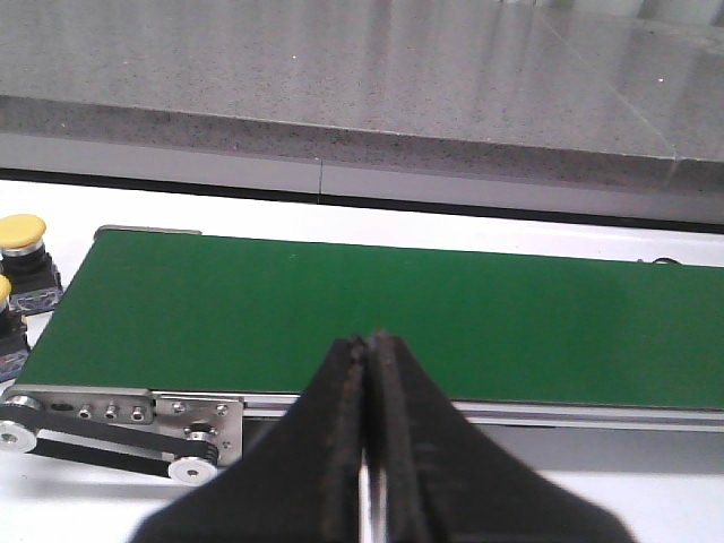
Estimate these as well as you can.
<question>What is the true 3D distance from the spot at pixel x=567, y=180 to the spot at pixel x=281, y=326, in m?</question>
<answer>0.377 meters</answer>
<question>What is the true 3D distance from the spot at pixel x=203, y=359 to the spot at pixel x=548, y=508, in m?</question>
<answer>0.310 meters</answer>
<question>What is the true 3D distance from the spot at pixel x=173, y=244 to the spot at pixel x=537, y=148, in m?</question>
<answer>0.371 meters</answer>
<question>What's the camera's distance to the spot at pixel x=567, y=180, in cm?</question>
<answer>59.8 centimeters</answer>
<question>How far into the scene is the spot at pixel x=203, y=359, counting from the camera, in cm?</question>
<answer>34.2 centimeters</answer>
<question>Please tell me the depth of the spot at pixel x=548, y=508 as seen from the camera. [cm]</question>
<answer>5.8 centimeters</answer>
